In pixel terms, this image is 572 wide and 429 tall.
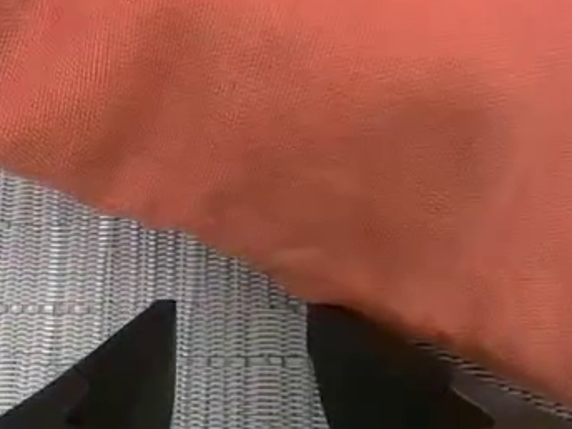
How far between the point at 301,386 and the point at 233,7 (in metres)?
0.072

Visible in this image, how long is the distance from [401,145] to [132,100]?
0.043 meters

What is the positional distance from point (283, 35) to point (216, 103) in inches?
0.56

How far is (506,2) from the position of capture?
0.296 feet

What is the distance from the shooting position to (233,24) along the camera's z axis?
0.266ft

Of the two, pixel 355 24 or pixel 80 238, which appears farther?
pixel 80 238

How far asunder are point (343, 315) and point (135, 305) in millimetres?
45

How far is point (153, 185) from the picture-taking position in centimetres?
8.8

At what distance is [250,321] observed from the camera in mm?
112

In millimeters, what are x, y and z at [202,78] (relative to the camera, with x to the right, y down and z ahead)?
(-13, -21, 83)

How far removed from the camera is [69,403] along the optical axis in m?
0.059

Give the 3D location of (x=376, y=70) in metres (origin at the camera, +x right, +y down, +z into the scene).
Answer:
(0.013, -0.022, 0.086)

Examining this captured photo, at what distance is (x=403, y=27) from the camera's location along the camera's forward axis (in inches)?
3.39

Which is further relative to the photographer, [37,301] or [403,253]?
[37,301]

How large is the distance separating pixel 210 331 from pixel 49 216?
0.046 m

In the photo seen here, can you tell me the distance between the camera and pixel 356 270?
0.094 meters

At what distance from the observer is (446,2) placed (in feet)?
0.288

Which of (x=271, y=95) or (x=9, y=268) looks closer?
(x=271, y=95)

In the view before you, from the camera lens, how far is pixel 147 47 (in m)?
0.079

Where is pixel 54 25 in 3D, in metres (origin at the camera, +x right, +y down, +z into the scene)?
(-0.034, -0.028, 0.075)
